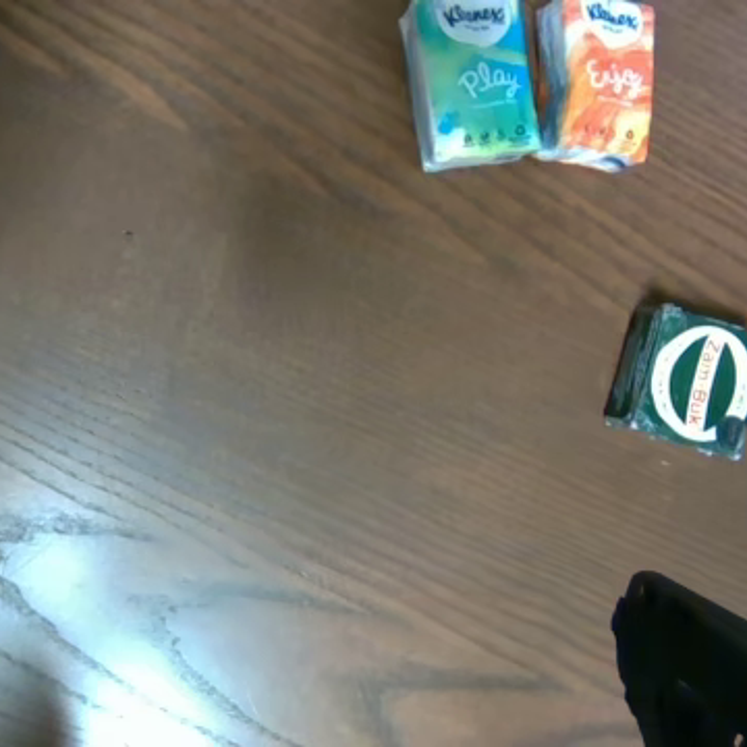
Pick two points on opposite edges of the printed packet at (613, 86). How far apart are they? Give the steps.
Physical size ≈ 5.1 cm
Endpoints: (544, 86), (652, 86)
Size in pixels = 652 - 544 = 108 px
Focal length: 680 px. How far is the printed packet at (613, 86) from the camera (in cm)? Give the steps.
Depth = focal length * physical size / size in pixels = 680 * 5.1 / 108 = 32.1 cm
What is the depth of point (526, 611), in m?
0.344
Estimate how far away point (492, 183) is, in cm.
33.4
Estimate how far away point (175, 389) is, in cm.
32.0
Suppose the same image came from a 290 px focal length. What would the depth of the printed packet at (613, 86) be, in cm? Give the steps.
Depth = focal length * physical size / size in pixels = 290 * 5.1 / 108 = 13.7 cm
